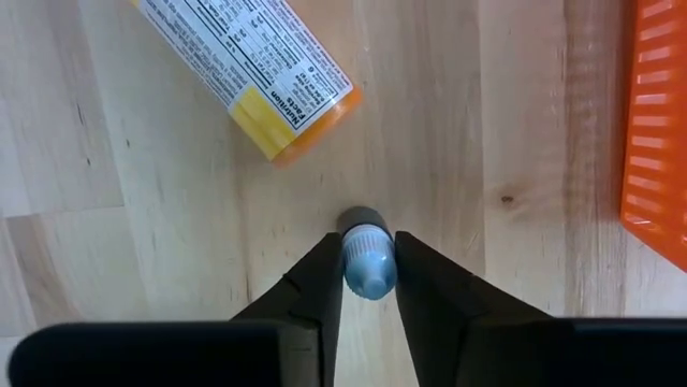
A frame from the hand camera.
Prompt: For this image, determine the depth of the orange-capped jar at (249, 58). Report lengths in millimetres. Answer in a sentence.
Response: The orange-capped jar at (249, 58) has a depth from the camera of 88 mm.

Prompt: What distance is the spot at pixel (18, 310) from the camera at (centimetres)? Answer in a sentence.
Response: From where the picture was taken, the spot at pixel (18, 310) is about 13.5 cm away.

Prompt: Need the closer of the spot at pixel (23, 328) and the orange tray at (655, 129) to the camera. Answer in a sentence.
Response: Of the spot at pixel (23, 328) and the orange tray at (655, 129), the one in front from the camera's view is the orange tray at (655, 129).

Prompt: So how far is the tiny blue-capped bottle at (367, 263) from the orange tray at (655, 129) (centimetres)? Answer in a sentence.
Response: Measured point to point, the tiny blue-capped bottle at (367, 263) and the orange tray at (655, 129) are 10.4 cm apart.

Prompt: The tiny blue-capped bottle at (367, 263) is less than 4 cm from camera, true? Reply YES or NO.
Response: NO.

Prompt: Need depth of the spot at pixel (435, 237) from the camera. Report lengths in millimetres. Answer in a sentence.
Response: From the lens, the spot at pixel (435, 237) is about 135 mm away.

